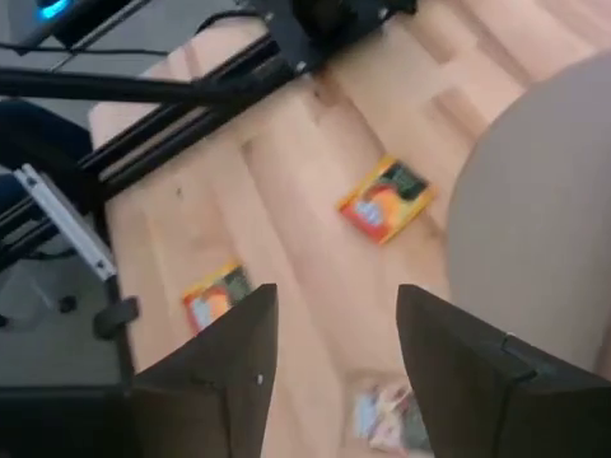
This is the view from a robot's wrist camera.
| measured depth of the point at 189,55 (millimetres) | 589 |
| nearer to lens (the point at 561,41 / the point at 256,358) | point at 256,358 |
| distant one of the point at 344,124, the point at 388,365 | point at 344,124 |
